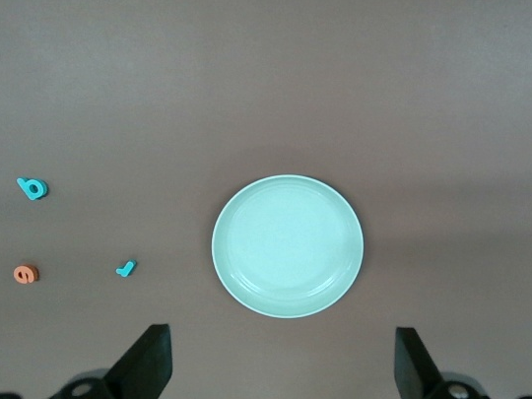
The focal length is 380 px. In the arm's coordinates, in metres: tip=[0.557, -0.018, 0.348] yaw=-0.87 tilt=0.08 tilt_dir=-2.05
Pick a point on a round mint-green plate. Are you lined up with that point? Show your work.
Round mint-green plate: at (288, 246)
Where the gripper would land: (292, 191)
Gap right in the image ≈ -0.008 m
Gap up in the image ≈ -0.076 m
Image right, in the arm's axes = (cos(yaw), sin(yaw)) = (cos(-0.87), sin(-0.87)) = (0.645, -0.764)
Image up, in the arm's axes = (-sin(yaw), cos(yaw)) = (0.764, 0.645)
Move = gap right × image right + gap up × image up = -0.008 × (0.645, -0.764) + (-0.076) × (0.764, 0.645) = (-0.063, -0.043) m
Goal = tip + move = (0.557, -0.018) + (-0.063, -0.043) = (0.494, -0.061) m
Distance to move = √((-0.063)² + (-0.043)²) = 0.076 m
Lined up (within 0.02 m)? 0.076 ≥ 0.02, so no
